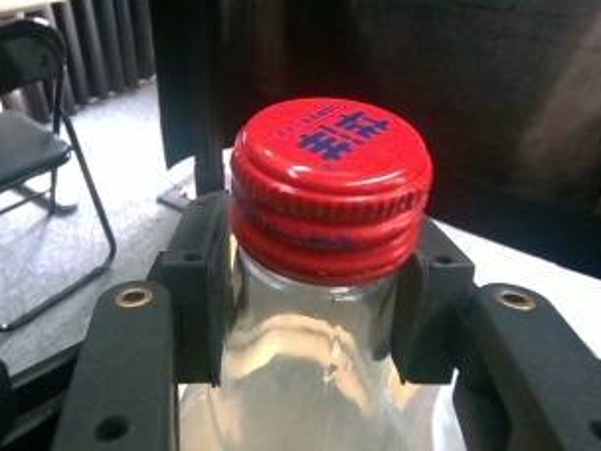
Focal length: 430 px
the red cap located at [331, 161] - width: 3.3 centimeters
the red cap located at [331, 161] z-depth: 7.1 centimeters
